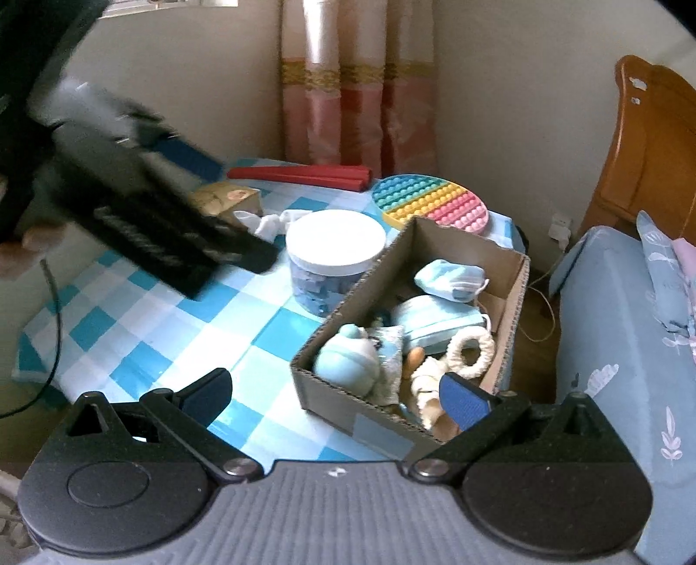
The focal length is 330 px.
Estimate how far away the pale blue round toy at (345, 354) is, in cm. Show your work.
Actual size ≈ 4.4 cm
Edge pixels: (324, 344), (380, 372)
Size in the image = √((380 − 324)² + (372 − 344)²) = 63 px
Depth = focal length × actual size ÷ size in the image = 330 × 4.4 ÷ 63 = 23.0 cm
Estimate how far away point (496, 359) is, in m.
0.23
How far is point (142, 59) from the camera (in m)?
0.33
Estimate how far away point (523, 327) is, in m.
1.02
